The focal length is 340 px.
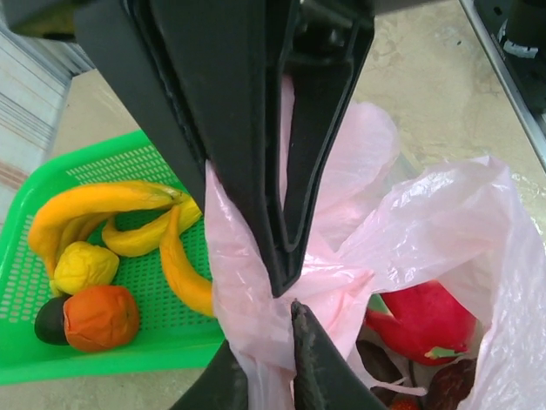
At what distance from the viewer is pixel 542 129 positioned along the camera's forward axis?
350mm

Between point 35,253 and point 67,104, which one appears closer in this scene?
point 35,253

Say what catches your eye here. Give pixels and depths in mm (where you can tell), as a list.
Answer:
- pink dragon fruit (421, 320)
- bananas (112, 207): 376 mm

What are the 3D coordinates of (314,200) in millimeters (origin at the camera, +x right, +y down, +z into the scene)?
(12, -1, 95)

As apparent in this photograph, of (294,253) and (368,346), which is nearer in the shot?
(294,253)

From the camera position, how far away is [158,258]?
1.417 feet

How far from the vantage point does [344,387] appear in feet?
0.179

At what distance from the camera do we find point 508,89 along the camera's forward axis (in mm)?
382

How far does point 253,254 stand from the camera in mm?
78

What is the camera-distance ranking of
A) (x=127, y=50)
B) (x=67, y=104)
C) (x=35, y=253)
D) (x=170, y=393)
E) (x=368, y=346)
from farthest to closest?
(x=67, y=104) → (x=35, y=253) → (x=170, y=393) → (x=368, y=346) → (x=127, y=50)

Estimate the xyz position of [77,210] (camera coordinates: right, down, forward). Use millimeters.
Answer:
(-221, 6, 377)

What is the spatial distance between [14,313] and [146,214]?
0.612 feet

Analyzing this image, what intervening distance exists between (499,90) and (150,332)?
488 millimetres

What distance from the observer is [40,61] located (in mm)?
682

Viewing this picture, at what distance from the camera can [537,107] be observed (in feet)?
1.164

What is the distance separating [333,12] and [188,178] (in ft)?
0.169

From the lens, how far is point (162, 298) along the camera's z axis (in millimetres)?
407

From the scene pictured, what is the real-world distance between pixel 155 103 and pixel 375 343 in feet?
0.897
